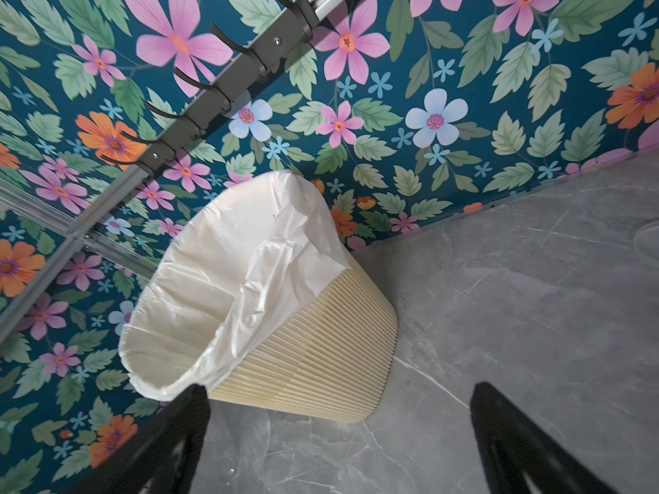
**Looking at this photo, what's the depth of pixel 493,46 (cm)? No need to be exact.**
34 cm

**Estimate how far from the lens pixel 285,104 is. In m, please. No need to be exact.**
0.42 m

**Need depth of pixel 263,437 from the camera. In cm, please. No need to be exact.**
53 cm

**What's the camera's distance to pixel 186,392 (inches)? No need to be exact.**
3 in

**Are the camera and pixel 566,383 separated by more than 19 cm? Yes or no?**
yes

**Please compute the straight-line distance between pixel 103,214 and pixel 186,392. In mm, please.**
724 mm

